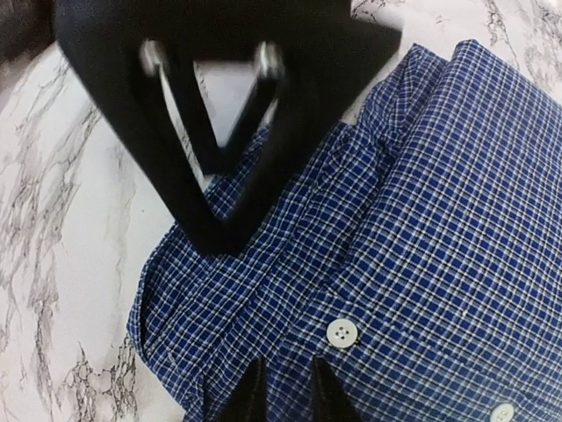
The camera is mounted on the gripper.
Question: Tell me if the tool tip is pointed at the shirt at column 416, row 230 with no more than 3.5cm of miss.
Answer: No

